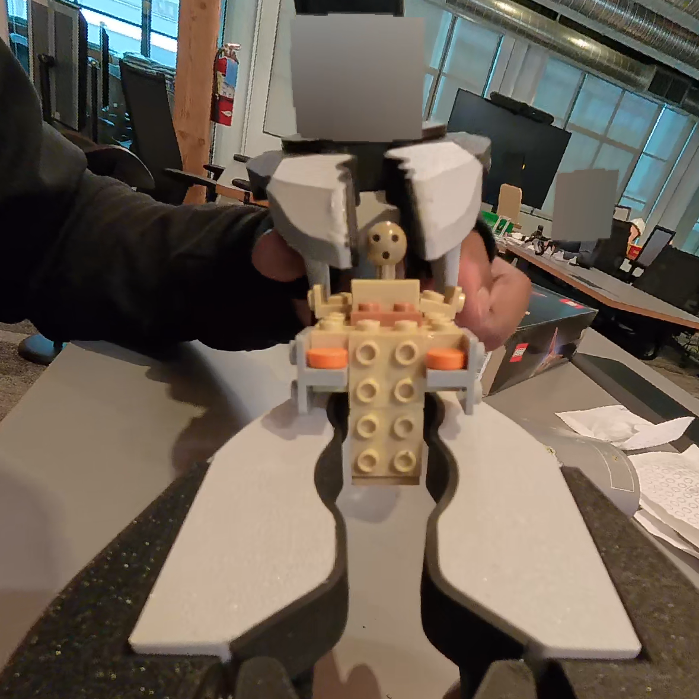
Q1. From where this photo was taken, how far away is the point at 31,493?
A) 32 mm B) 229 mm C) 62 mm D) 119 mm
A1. B

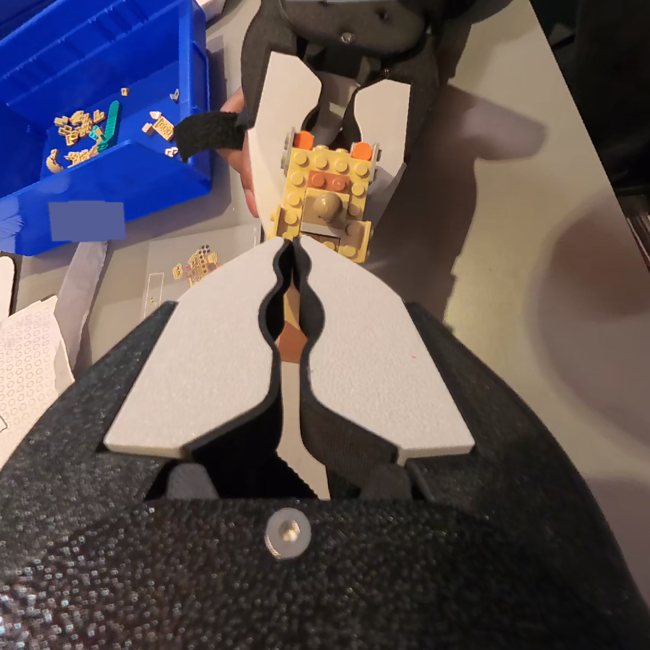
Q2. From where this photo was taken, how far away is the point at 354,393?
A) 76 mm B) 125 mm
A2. A

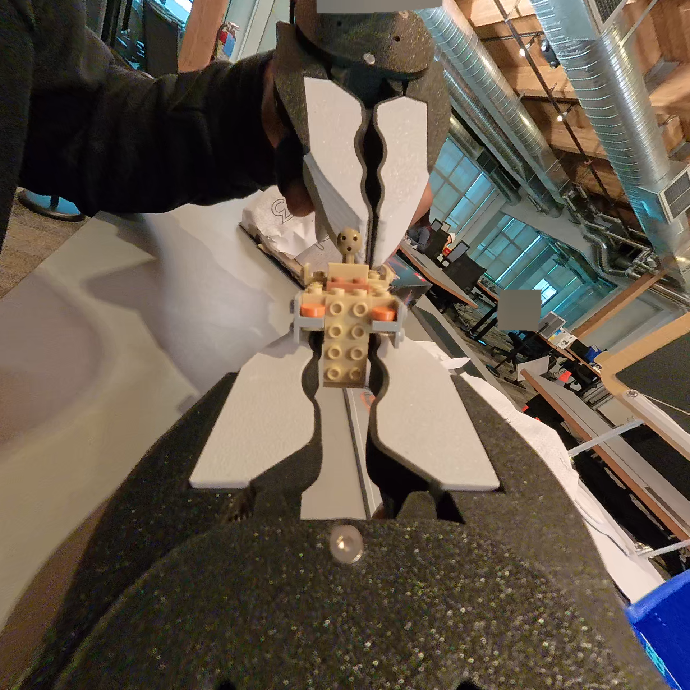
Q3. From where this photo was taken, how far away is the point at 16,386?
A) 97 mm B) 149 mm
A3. B

